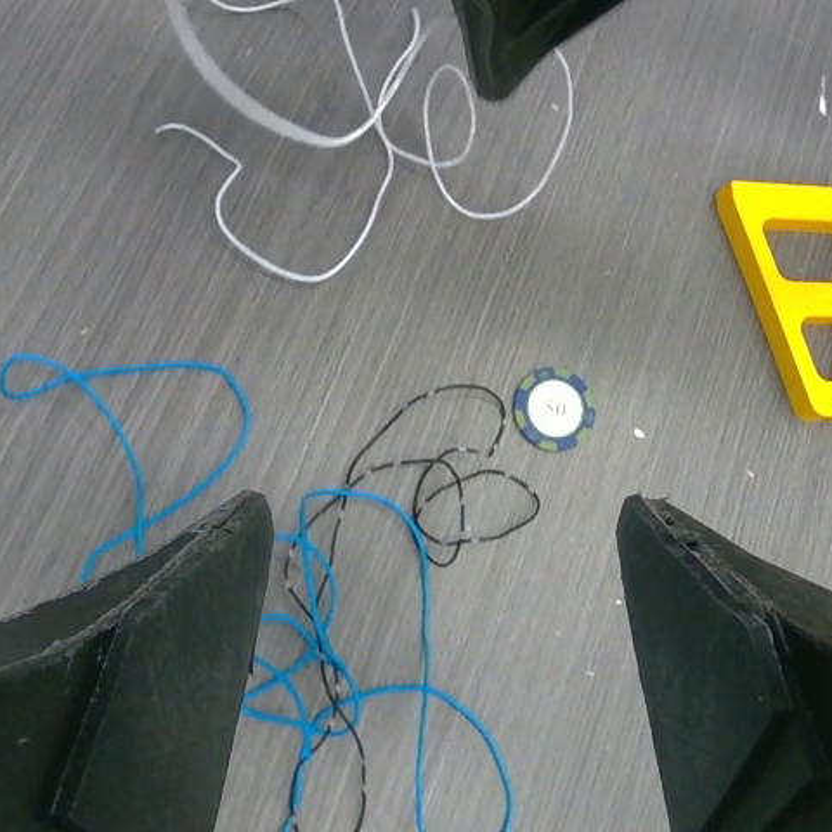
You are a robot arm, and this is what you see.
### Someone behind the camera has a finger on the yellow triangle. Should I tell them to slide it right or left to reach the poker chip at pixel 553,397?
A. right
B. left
B

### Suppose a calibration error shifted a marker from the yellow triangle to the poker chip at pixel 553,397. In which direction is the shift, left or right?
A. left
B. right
A

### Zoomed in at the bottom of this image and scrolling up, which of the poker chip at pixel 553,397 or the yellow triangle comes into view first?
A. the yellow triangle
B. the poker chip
B

